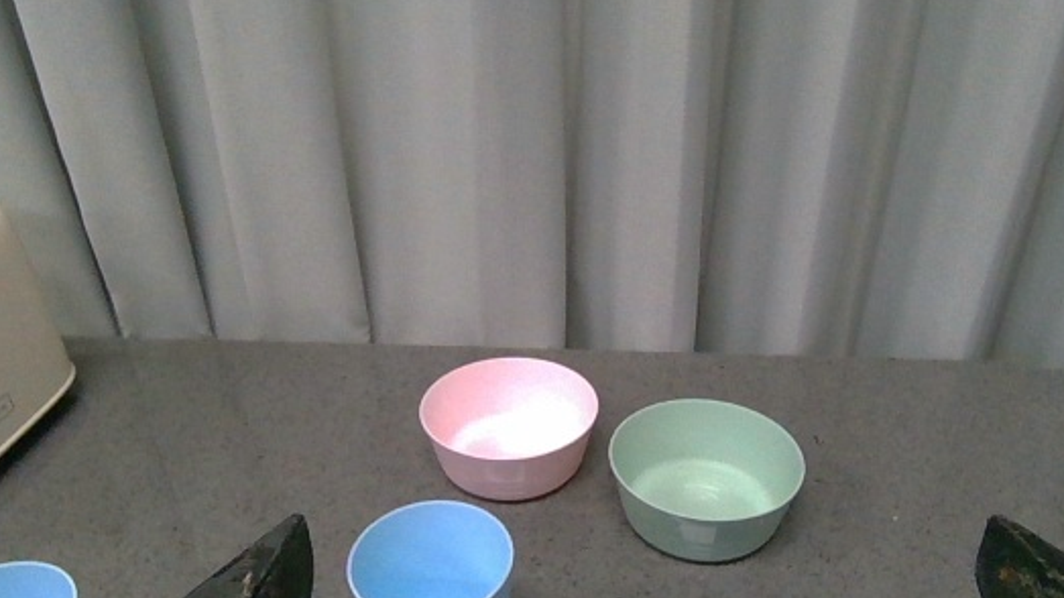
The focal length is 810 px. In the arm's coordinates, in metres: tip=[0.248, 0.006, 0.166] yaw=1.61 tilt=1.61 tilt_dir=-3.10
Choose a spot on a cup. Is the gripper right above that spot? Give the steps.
Cup: at (428, 570)
Spot straight below the gripper: below the image
Offset right in the image ≈ -0.084 m
Offset up in the image ≈ 0.235 m
Image right, in the arm's axes = (cos(yaw), sin(yaw)) = (cos(1.61), sin(1.61)) = (-0.039, 0.999)
Image up, in the arm's axes = (-sin(yaw), cos(yaw)) = (-0.999, -0.039)
Move = offset right * image right + offset up * image up = -0.084 * (-0.039, 0.999) + 0.235 * (-0.999, -0.039) = (-0.231, -0.093) m
New position = tip + move = (0.248, 0.006) + (-0.231, -0.093) = (0.017, -0.087) m
Length of the move = sqrt((-0.231)^2 + (-0.093)^2) = 0.249 m
Lined up (within 0.02 m)? 0.249 >= 0.02, so no
